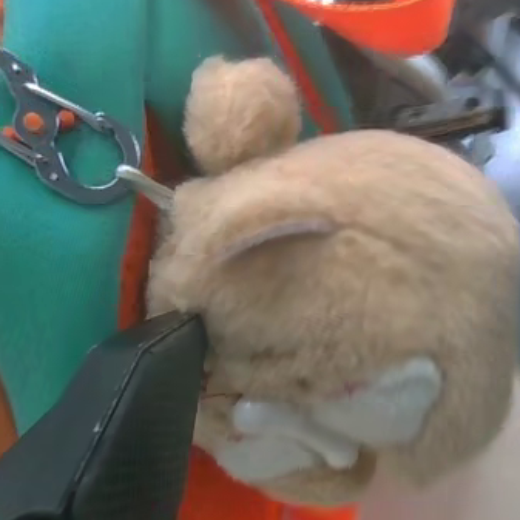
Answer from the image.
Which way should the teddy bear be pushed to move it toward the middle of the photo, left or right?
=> left
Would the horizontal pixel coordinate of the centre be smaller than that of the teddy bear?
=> yes
